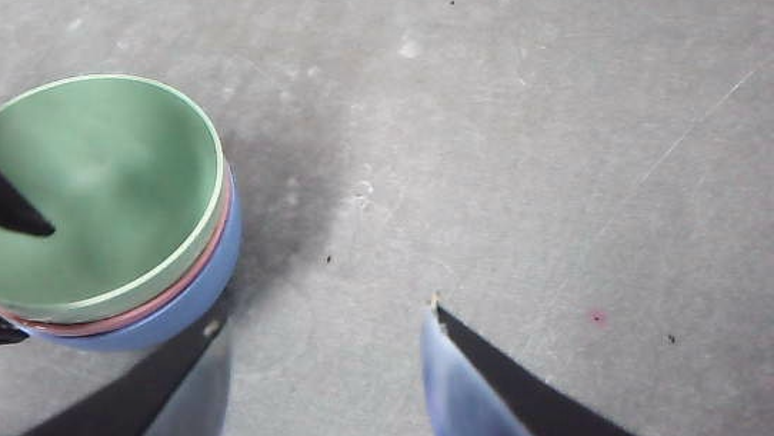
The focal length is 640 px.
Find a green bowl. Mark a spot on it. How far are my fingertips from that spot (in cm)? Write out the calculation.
Where the fingertips would meet: at (327, 319), depth ~ 13.4 cm
Green bowl: at (114, 155), depth ~ 40.9 cm
Forward = object depth - fingertip depth = 40.9 - 13.4 = 27.5 cm
Right of the fingertips ~ -13.5 cm
Down from the fingertips ~ -5.1 cm
Straight-line distance = sqrt(forward**2 + right**2 + down**2) = sqrt(27.5**2 + (-13.5)**2 + (-5.1)**2) = 31.1 cm
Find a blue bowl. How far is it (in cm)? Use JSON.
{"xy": [163, 325], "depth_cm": 34.3}
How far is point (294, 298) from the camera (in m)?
0.395
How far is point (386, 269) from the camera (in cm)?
39.3
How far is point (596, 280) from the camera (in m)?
0.360
